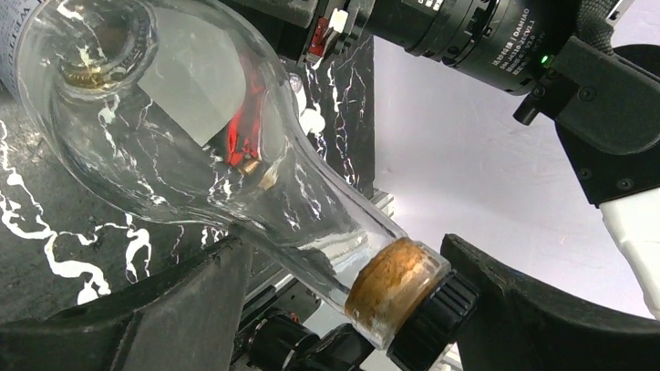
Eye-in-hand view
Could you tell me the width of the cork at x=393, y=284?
To fit around the cork at x=393, y=284, the fingers should spread 1.5 cm.
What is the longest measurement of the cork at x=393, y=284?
The maximum extent of the cork at x=393, y=284 is roughly 2.5 cm.
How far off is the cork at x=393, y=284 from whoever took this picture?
The range from the camera to the cork at x=393, y=284 is 9.4 cm.
